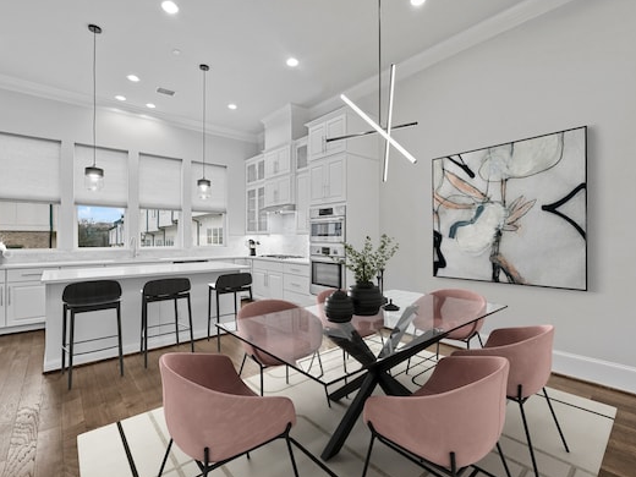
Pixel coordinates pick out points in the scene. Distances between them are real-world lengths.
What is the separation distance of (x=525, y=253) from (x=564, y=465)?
1.88 metres

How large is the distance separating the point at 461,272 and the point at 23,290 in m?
5.51

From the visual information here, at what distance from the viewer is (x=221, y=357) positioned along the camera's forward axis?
1.85 meters

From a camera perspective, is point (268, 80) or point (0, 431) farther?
point (268, 80)

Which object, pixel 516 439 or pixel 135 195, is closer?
pixel 516 439

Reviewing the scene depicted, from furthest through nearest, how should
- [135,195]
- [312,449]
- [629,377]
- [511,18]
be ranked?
[135,195]
[511,18]
[629,377]
[312,449]

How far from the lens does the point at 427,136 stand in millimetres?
4048

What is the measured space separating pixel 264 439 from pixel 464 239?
9.92ft

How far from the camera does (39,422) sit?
225 cm

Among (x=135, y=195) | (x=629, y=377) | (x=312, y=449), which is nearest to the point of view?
(x=312, y=449)

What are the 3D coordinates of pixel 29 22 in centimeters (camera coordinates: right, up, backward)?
(-293, 220, -342)

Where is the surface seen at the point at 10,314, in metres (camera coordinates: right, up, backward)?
(-3.94, -0.98, -4.24)

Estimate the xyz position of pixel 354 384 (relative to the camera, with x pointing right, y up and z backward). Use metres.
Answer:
(0.28, -1.13, -2.52)

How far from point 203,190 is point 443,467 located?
4439mm

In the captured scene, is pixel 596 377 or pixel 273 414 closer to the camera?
pixel 273 414

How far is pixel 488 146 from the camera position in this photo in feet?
11.4

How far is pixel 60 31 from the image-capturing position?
139 inches

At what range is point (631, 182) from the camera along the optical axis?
102 inches

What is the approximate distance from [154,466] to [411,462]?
1.44 metres

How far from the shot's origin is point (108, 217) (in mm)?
5586

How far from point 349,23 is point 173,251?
186 inches

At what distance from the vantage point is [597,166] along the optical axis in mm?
2766

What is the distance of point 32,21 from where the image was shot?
3395 millimetres
